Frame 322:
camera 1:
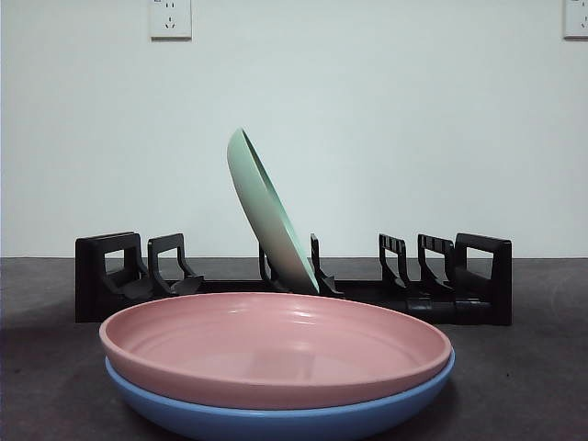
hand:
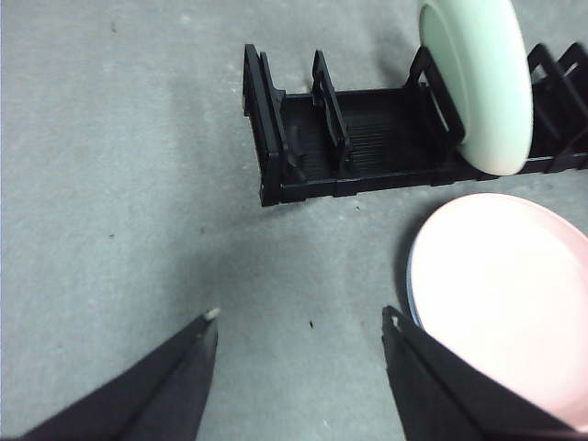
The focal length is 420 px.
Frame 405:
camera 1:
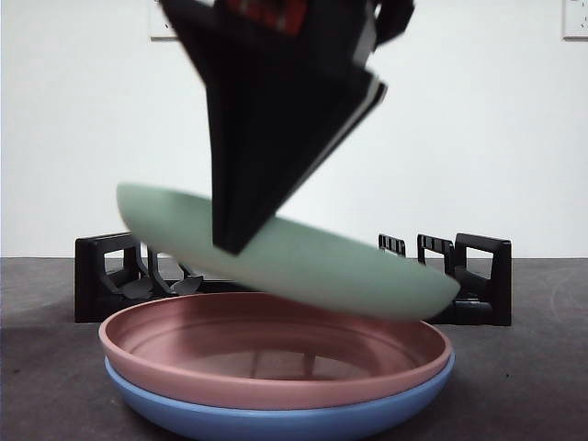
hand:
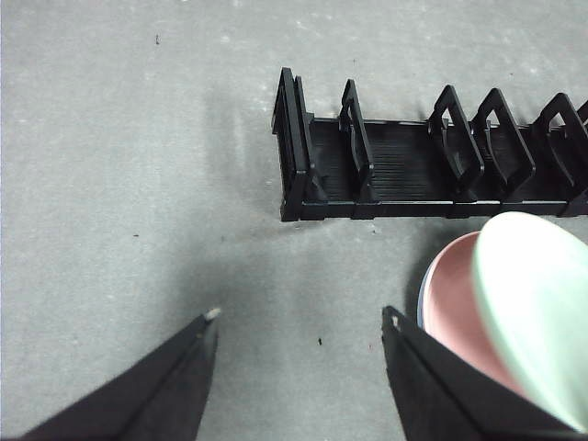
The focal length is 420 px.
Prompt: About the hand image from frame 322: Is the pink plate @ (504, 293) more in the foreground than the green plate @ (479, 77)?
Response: No.

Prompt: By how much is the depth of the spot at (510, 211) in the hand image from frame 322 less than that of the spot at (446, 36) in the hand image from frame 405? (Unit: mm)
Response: 187 mm.

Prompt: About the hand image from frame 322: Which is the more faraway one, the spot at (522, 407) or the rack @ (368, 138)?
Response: The rack @ (368, 138).

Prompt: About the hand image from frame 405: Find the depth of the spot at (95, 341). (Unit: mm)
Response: 315 mm.

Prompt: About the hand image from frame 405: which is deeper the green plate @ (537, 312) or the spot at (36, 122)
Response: The spot at (36, 122).

